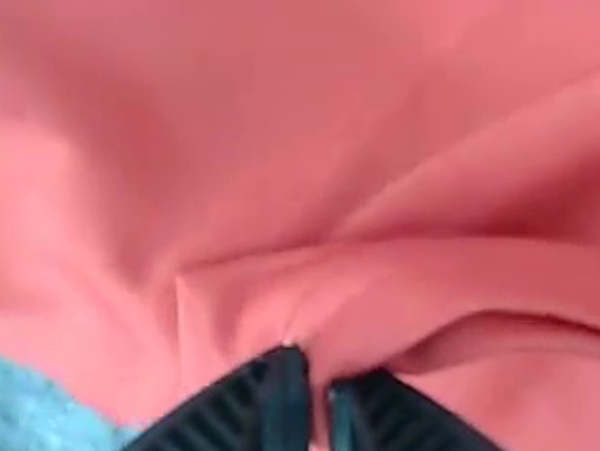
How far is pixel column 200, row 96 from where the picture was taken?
5.8 in
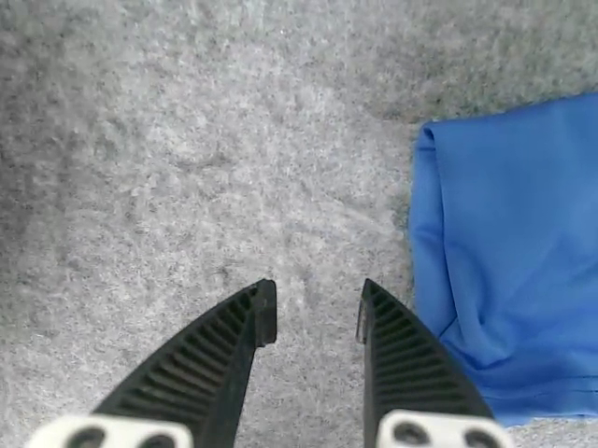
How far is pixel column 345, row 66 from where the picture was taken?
6.9 in
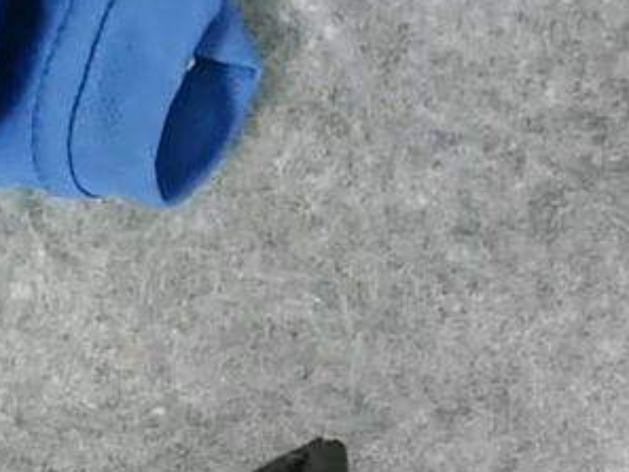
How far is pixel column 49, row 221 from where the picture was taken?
8.8 in
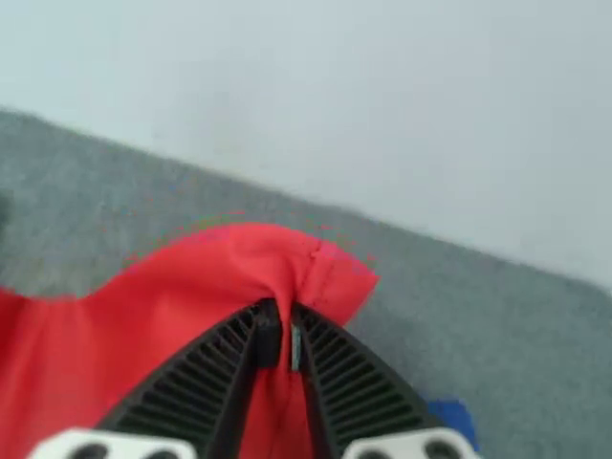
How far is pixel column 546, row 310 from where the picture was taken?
22.1 in
